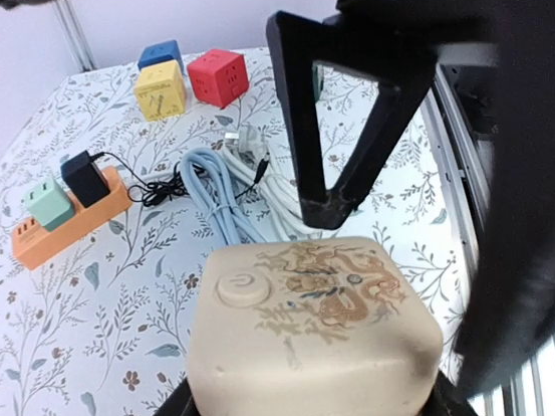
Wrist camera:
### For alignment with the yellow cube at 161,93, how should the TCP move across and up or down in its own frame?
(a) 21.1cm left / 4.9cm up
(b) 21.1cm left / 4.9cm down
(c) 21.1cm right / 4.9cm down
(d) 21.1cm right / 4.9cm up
a

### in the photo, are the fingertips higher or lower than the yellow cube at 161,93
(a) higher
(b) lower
b

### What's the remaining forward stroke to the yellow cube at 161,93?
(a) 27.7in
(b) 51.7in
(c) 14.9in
c

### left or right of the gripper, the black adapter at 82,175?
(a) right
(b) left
b

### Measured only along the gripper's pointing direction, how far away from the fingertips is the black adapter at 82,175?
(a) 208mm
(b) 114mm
a

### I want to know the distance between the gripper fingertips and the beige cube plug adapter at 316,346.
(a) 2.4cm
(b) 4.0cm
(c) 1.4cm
b

